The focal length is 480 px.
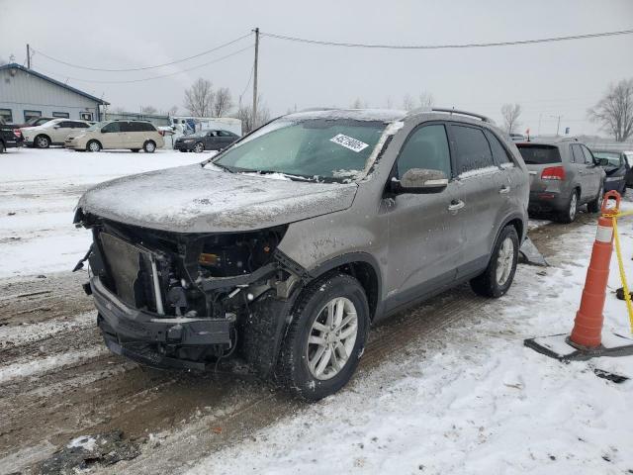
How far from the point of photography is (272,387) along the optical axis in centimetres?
327

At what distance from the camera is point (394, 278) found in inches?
137

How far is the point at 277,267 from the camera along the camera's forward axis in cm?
267

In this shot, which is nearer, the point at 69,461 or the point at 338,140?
the point at 69,461

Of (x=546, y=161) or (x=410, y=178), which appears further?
(x=546, y=161)

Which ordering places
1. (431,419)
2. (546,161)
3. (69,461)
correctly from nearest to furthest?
(69,461)
(431,419)
(546,161)

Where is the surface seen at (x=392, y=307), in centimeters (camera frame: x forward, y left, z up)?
(357, -57, -52)

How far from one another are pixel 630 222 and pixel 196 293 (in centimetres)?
1154

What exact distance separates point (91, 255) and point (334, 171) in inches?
70.5

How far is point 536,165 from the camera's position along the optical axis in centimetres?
999

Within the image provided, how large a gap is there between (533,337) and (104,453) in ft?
11.4

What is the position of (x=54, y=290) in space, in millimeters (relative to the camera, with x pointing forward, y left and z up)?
(4934, 2701, -546)

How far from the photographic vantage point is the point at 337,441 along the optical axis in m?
2.72

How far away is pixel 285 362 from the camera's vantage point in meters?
2.82

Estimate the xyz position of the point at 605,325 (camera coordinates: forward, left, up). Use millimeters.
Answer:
(4492, -2720, -823)

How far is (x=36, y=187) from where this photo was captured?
38.7 feet

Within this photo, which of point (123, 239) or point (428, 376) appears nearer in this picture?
point (123, 239)

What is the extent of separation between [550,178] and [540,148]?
0.72 metres

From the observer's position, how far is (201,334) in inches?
101

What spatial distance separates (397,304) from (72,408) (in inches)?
90.1

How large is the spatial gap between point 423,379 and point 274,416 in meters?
1.14

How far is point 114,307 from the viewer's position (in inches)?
110

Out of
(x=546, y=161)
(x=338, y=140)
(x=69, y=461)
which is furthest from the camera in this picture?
(x=546, y=161)
